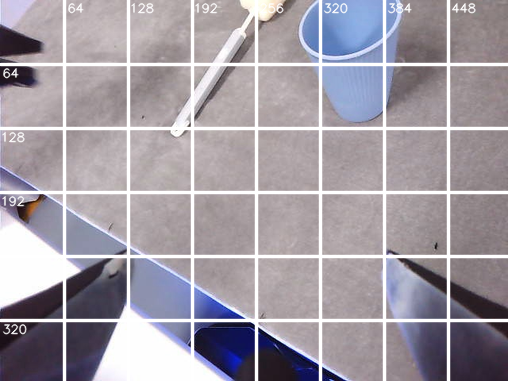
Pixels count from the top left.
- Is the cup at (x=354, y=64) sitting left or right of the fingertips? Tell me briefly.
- The cup at (x=354, y=64)? right.
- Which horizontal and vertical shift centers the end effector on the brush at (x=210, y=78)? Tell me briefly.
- Needs 6.3 cm to the left and 3.8 cm up to point at the brush at (x=210, y=78).
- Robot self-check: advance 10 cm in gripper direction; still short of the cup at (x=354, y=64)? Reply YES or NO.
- YES.
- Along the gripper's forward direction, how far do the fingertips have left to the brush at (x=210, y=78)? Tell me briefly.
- 37.0 cm from the fingertips.
